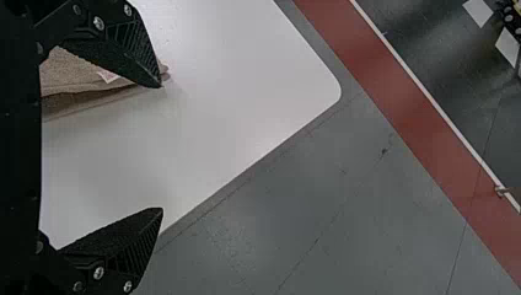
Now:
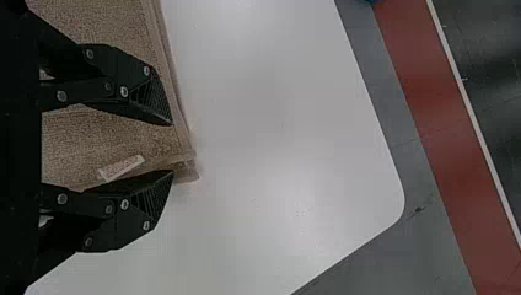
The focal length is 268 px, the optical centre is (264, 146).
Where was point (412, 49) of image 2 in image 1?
[332, 19]
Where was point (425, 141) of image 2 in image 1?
[370, 93]
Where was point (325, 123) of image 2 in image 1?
[256, 38]
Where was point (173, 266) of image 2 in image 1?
[169, 140]
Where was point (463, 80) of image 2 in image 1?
[384, 34]
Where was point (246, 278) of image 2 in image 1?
[229, 145]
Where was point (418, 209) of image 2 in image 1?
[384, 151]
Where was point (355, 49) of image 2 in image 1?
hidden
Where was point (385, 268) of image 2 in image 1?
[373, 209]
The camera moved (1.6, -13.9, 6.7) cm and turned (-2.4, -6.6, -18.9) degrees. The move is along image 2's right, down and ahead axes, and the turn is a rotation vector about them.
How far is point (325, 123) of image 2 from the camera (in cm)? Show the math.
In image 1: (256, 38)
Lens distortion: small
With the camera's turn undone = (256, 38) rotated by (2.4, 6.6, 18.9) degrees = (325, 32)
Disparity in y = 32 − 123 = -91 px
Pixels from centre = 32 − 146 = -114 px
Depth = (focal length × move down − pixels from centre × move ahead) ÷ disparity = (268 × (-13.9) − (-114) × 6.7) ÷ (-91) = (-3725.2 − (-763.8)) ÷ (-91) = -2961.4 ÷ (-91) = 32.5 cm
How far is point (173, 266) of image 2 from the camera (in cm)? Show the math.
In image 1: (169, 140)
Lens distortion: small
With the camera's turn undone = (169, 140) rotated by (2.4, 6.6, 18.9) degrees = (210, 105)
Disparity in y = 105 − 266 = -161 px
Pixels from centre = 105 − 146 = -41 px
Depth = (focal length × move down − pixels from centre × move ahead) ÷ disparity = (268 × (-13.9) − (-41) × 6.7) ÷ (-161) = (-3725.2 − (-274.7)) ÷ (-161) = -3450.5 ÷ (-161) = 21.4 cm
